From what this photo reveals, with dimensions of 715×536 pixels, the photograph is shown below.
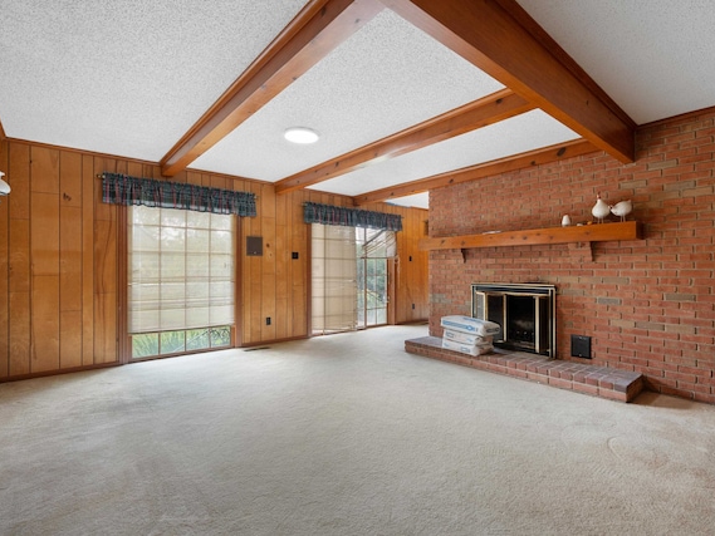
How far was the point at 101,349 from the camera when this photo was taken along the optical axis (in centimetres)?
419

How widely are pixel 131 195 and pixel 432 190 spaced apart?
12.7 feet

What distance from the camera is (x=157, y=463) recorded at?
215cm

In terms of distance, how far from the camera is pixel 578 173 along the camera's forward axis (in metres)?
3.69

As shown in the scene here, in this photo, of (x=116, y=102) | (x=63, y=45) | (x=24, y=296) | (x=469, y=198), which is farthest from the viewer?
(x=469, y=198)

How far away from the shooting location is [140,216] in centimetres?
443

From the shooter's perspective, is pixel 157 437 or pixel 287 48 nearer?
pixel 287 48

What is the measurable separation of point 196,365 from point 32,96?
9.38ft

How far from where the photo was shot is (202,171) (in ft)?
16.0

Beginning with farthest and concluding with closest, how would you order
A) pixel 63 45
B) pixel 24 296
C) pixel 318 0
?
1. pixel 24 296
2. pixel 63 45
3. pixel 318 0

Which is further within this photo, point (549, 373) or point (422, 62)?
point (549, 373)

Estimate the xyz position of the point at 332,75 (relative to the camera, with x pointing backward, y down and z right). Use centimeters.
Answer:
(-243, -129, -16)

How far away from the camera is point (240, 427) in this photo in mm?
2579

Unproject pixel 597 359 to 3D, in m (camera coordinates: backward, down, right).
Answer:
(-3.49, 0.92, 2.41)

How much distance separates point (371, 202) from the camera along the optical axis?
6.31 meters

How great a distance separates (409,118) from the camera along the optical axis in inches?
122

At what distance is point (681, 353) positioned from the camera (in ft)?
9.78

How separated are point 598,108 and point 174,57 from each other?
301 cm

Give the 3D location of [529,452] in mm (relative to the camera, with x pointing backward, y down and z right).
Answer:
(-2142, 1124, 1051)

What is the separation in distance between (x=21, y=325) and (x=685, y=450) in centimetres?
565

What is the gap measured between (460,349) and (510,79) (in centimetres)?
298

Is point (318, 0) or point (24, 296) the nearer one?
point (318, 0)

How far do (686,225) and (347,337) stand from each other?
441cm
